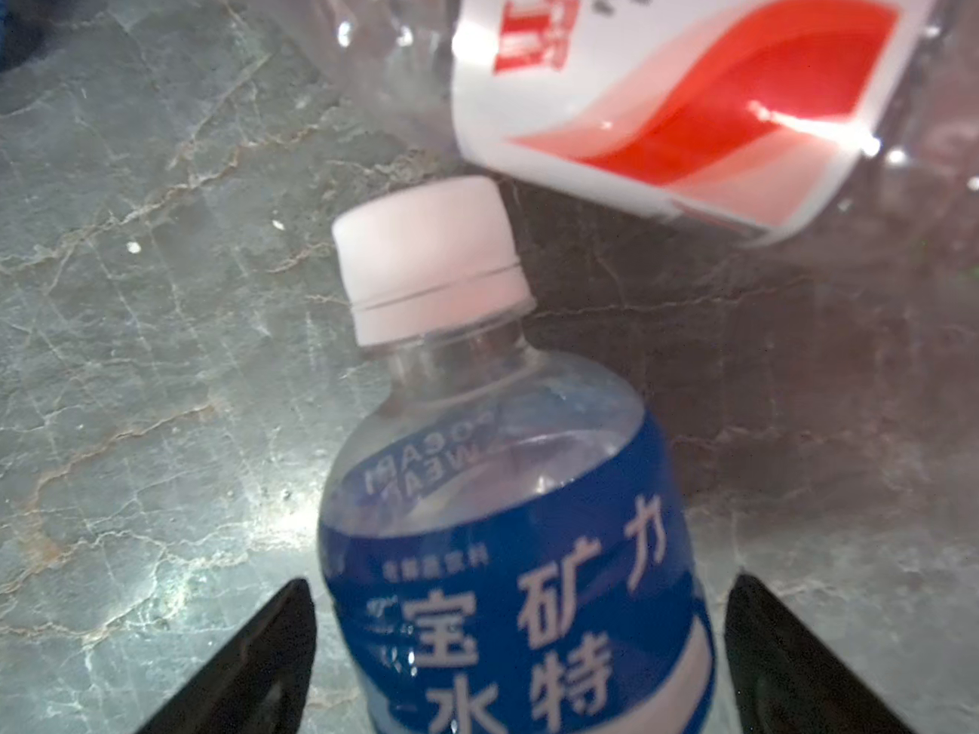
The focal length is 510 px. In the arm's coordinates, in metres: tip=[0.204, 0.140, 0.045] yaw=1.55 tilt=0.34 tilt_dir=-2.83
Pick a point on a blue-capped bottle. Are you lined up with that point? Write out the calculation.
Blue-capped bottle: pixel (495, 696)
Spot straight below the gripper: (509, 608)
Gap right in the image ~ 0.001 m
Gap up in the image ~ 0.009 m, ignoring height (the point only appears below the landing spot because of the viewpoint)
Image right, in the arm's axes = (cos(yaw), sin(yaw)) = (cos(1.55), sin(1.55)) = (0.021, 1.000)
Image up, in the arm's axes = (-sin(yaw), cos(yaw)) = (-1.000, 0.021)
Move = gap right * image right + gap up * image up = 0.001 * (0.021, 1.000) + 0.009 * (-1.000, 0.021) = (-0.009, 0.001) m
Goal = tip + move = (0.204, 0.140) + (-0.009, 0.001) = (0.195, 0.141) m
Distance to move = sqrt((-0.009)**2 + 0.001**2) = 0.009 m
Lined up (within 0.02 m)? 0.009 < 0.02, so yes
